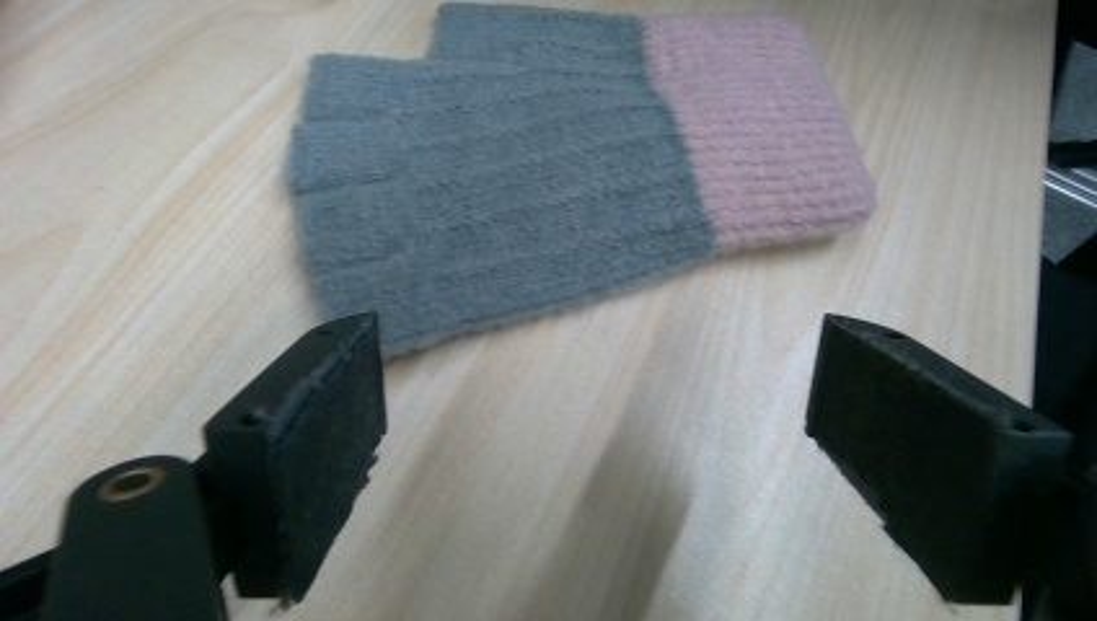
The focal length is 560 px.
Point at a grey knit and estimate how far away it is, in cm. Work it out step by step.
Pixel: (492, 185)
Edges: (300, 222), (672, 119)
Size in pixels = √((672 − 300)² + (222 − 119)²) = 386 px
True size ≈ 10.3 cm
Depth = focal length × true size ÷ size in pixels = 560 × 10.3 ÷ 386 = 14.9 cm
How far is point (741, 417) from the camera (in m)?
0.137
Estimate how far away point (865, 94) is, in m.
0.194
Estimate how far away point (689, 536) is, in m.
0.123
